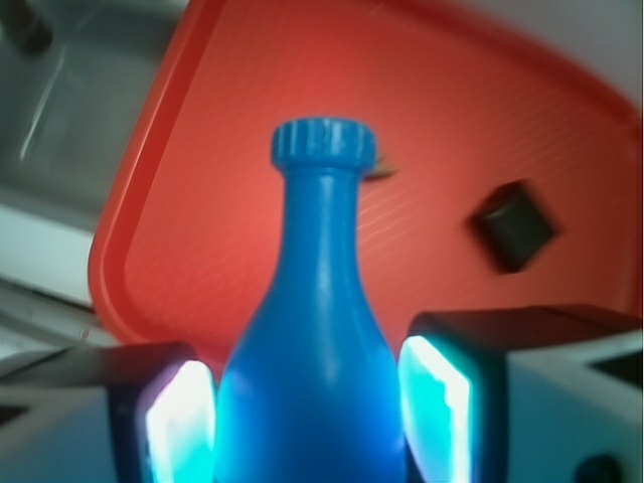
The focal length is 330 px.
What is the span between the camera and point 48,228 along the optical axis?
232 millimetres

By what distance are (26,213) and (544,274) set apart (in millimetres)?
404

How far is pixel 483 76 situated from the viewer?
0.266 m

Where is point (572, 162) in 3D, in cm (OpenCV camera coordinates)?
(23.0, -7.2, 26.9)

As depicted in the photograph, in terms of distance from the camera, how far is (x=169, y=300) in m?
0.224

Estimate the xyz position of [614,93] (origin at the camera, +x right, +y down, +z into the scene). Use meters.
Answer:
(0.279, -0.139, 0.265)

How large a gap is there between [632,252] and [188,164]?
38.4 centimetres

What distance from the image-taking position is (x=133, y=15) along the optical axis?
251mm

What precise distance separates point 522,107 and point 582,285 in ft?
0.517

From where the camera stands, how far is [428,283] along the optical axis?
0.810 ft

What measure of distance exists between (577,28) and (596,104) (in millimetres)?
72

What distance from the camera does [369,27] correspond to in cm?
26.0

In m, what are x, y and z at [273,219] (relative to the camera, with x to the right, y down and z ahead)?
(-0.023, -0.019, 0.239)

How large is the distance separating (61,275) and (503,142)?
0.355 m

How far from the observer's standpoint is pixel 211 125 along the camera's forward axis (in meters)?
0.239

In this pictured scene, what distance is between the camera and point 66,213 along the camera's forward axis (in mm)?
235

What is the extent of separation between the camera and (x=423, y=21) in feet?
0.859

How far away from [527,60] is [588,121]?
8.0cm
